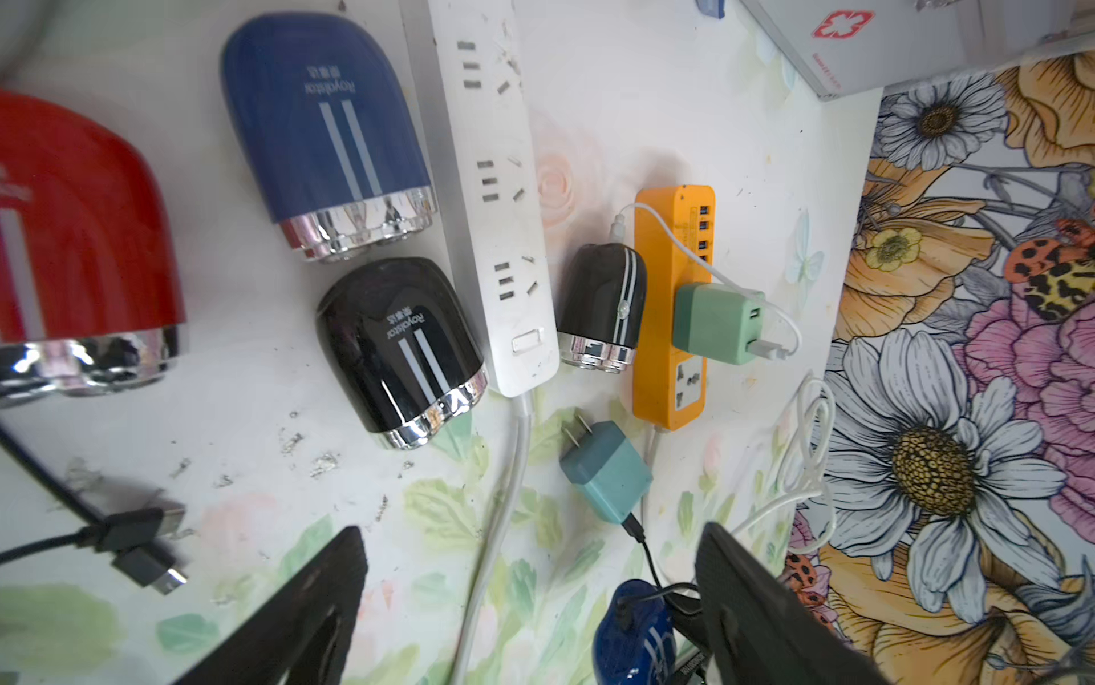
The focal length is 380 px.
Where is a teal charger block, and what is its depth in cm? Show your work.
Pixel: (606, 469)
Opposite edges: (582, 439), (635, 505)
Apparent size = sqrt((635 - 582)^2 + (505 - 439)^2) = 85 px
Physical size ≈ 5.6 cm
Distance from the camera = focal length * physical size / apparent size = 380 * 5.6 / 85 = 25.0 cm
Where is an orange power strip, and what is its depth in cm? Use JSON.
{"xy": [670, 372], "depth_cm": 26.3}
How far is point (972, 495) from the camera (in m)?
0.489
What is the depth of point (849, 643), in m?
0.568
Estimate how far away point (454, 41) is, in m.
0.148
